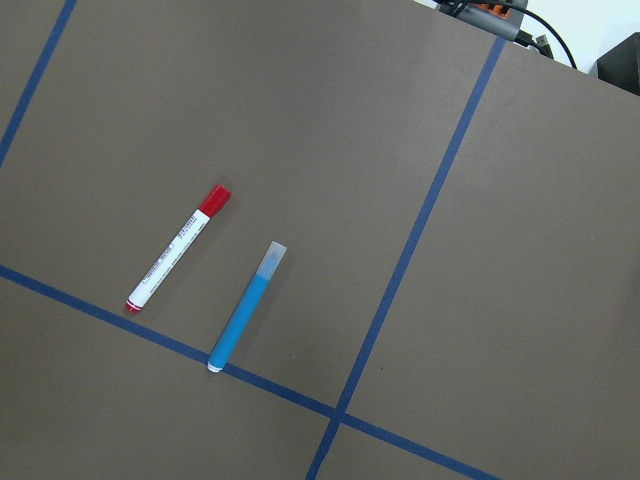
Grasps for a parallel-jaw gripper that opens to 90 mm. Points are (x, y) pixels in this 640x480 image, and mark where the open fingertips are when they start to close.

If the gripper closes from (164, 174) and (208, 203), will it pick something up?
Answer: No

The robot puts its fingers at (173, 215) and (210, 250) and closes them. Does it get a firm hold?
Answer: Yes

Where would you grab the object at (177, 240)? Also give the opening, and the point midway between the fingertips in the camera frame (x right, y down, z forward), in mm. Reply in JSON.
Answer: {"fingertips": [[163, 237], [193, 260]], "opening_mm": 36, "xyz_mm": [-134, 10, 438]}

